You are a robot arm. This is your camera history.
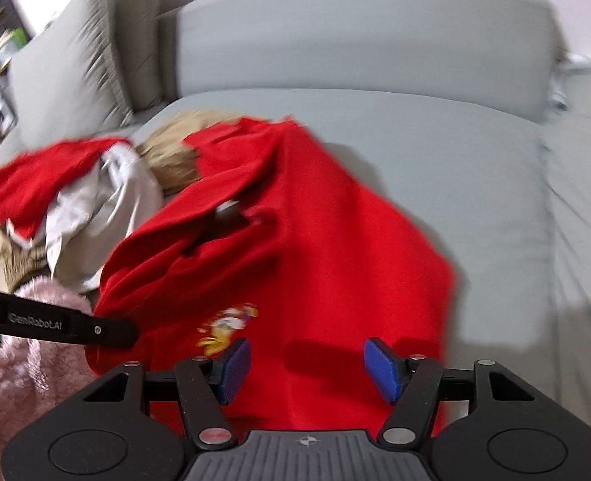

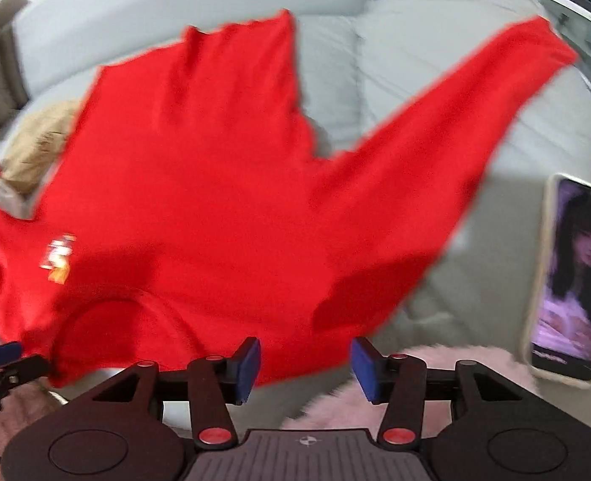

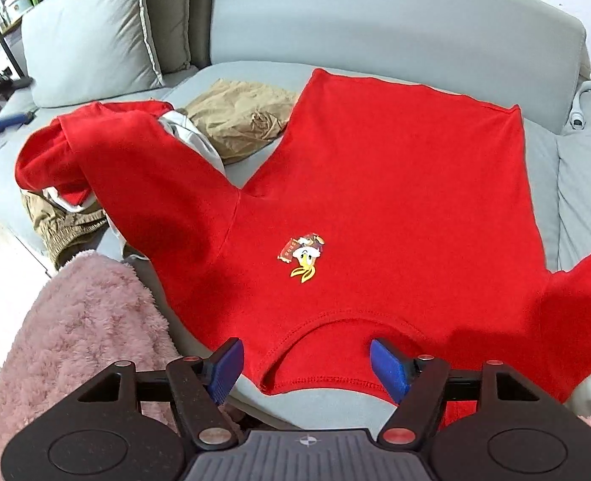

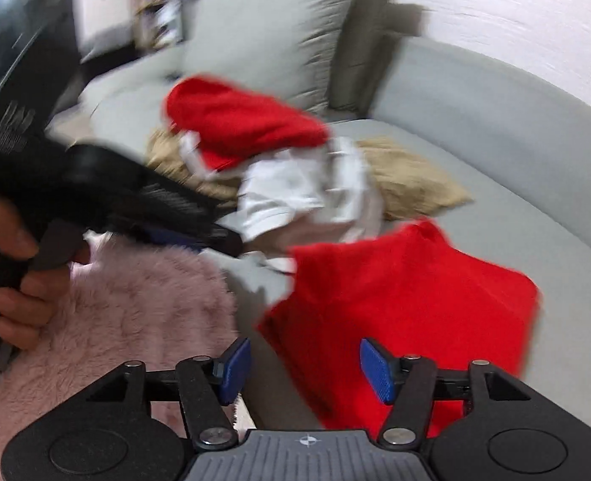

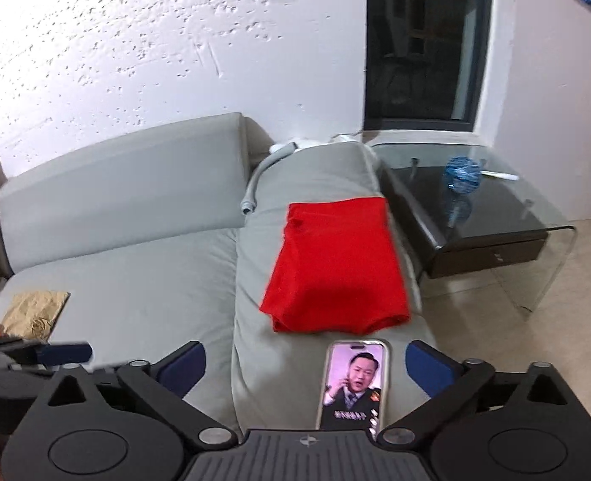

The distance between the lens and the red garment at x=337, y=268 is 47.7 centimeters.
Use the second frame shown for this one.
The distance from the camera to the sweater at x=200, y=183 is 30.6 centimeters.
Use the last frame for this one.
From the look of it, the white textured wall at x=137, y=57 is 66.0 centimeters from the camera.
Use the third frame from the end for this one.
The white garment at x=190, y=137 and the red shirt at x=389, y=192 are 26.8 centimeters apart.
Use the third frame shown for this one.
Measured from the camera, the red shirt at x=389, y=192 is 37.4 centimeters away.
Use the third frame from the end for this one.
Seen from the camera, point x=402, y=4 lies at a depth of 47.7 centimeters.
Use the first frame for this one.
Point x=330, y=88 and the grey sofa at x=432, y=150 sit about 31.4 centimeters from each other.
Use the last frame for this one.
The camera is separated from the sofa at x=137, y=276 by 65.5 centimeters.
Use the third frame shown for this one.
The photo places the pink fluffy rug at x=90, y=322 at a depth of 22.7 centimeters.
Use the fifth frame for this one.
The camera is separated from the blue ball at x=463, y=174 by 64.4 centimeters.
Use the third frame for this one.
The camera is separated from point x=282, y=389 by 24.8 centimeters.
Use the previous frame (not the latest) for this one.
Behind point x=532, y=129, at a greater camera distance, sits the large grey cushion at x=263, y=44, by 25.3 centimeters.
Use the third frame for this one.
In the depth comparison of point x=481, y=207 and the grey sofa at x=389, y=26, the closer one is point x=481, y=207.
